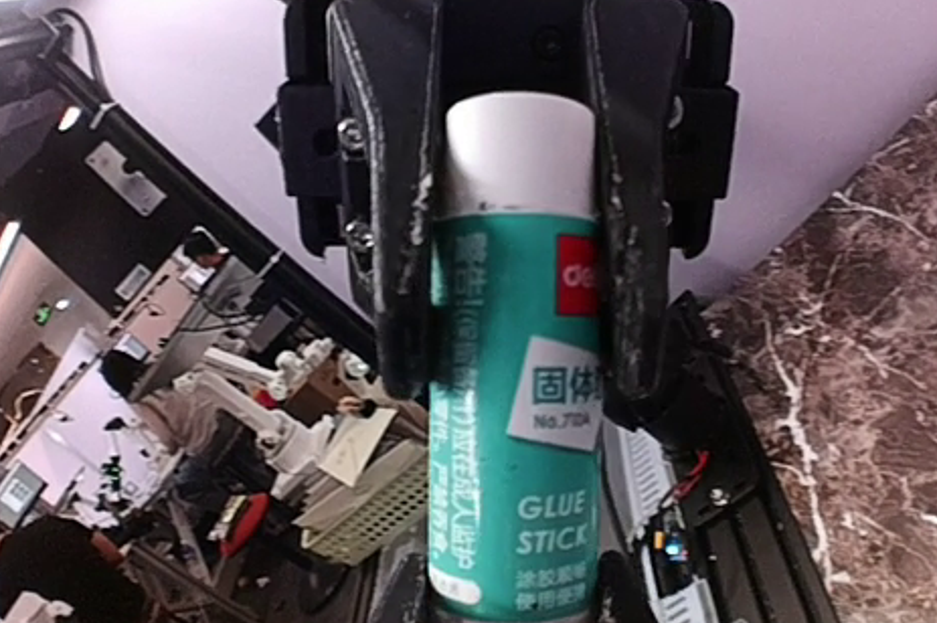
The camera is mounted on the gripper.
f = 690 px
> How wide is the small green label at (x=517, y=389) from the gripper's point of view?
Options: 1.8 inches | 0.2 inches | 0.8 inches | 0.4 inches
0.8 inches
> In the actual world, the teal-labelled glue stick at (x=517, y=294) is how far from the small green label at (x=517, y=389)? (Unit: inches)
0.5 inches
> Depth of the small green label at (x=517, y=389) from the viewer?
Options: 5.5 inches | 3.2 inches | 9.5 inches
3.2 inches
